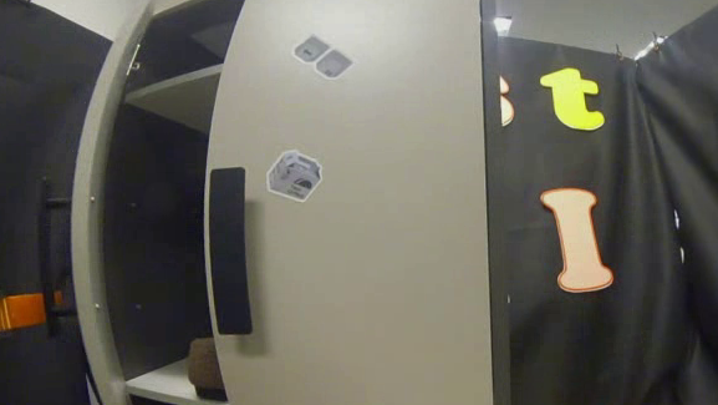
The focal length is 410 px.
[request] From the camera's point of view, which is nearer: point (655, 127) or point (462, 151)?
[reply] It looks like point (462, 151) is nearer.
[request] Is point (713, 181) or is point (442, 400) the farther one from the camera?
[reply] Point (713, 181), it's more distant.
[request] Between point (437, 290) and point (586, 197), which is further from where the shot was taken?
[reply] It would be point (586, 197).
[request] Tell me how far it is between point (437, 290) and point (462, 151).
[reply] Looks like 137 mm.
